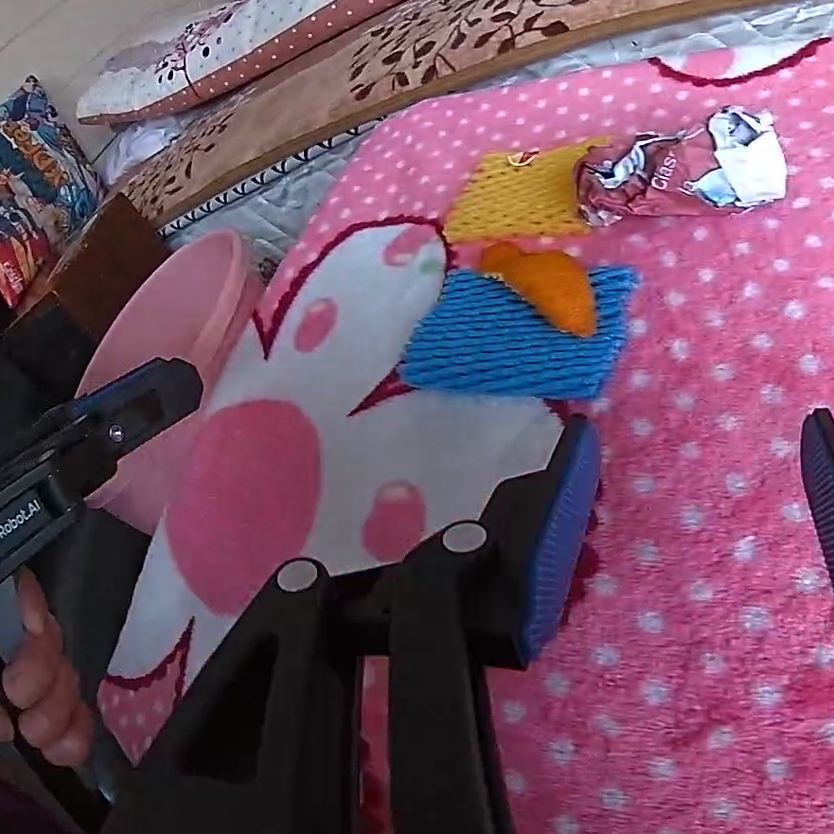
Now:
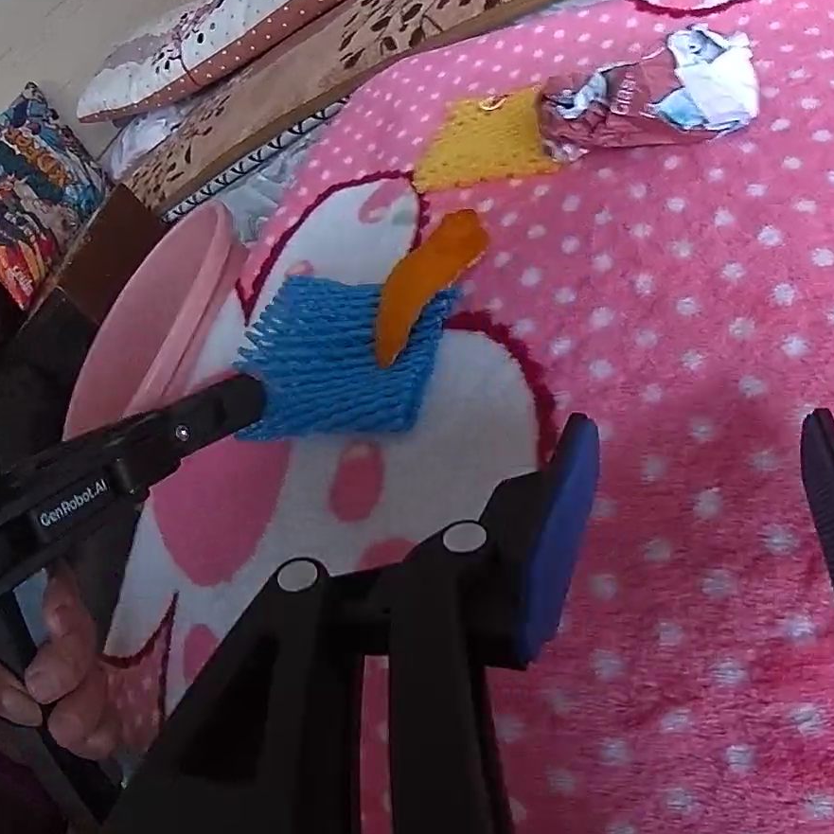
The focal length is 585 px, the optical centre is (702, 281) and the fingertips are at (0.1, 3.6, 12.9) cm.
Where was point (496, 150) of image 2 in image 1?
[529, 209]
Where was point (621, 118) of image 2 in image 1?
[659, 192]
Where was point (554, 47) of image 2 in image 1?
[578, 106]
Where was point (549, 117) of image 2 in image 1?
[588, 185]
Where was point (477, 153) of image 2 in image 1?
[509, 210]
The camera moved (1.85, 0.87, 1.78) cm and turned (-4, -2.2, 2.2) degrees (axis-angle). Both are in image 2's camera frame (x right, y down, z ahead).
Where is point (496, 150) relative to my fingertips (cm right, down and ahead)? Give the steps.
Match in image 1: (529, 209)
Lens distortion: too large to triangulate
Estimated depth ≈ 23.4 cm
Right of the camera ≈ -8.8 cm
Down from the camera ≈ -5.6 cm
Offset = (right, down, depth) - fingertips = (-8.8, -5.6, 23.4) - (0.1, 3.6, 12.9) = (-8.9, -9.2, 10.5) cm
Between the fingers? no
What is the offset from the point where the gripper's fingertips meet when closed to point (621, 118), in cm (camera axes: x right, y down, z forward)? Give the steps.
Match in image 1: (659, 192)
Lens distortion: small
With the camera's turn undone = (659, 192) rotated by (4, 2.2, -2.2) degrees = (677, 151)
Shift in x = 677 - 621 = 56 px
Pixels from centre = 677 - 702 = -25 px
Depth = (focal length * move right - pixels from centre * move ahead) / shift = (585 * 1.85 - (-25) * 1.78) / 56 = (1082.25 - (-44.5)) / 56 = 1126.75 / 56 = 20.1 cm
Right of the camera ≈ -2.9 cm
Down from the camera ≈ -5.7 cm
Offset = (right, down, depth) - fingertips = (-2.9, -5.7, 20.1) - (0.1, 3.6, 12.9) = (-3.0, -9.3, 7.2) cm
Between the fingers? no
